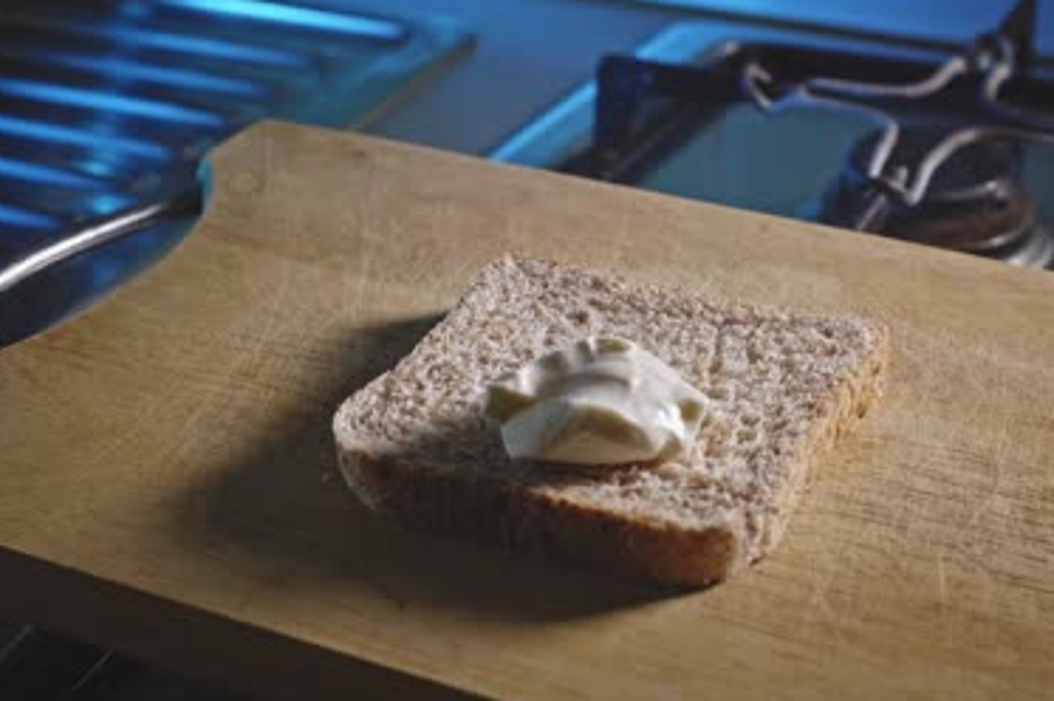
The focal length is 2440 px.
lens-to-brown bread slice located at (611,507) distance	54.3 centimetres
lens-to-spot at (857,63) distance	79.6 centimetres
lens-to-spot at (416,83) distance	81.1 centimetres
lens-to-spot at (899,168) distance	72.1 centimetres
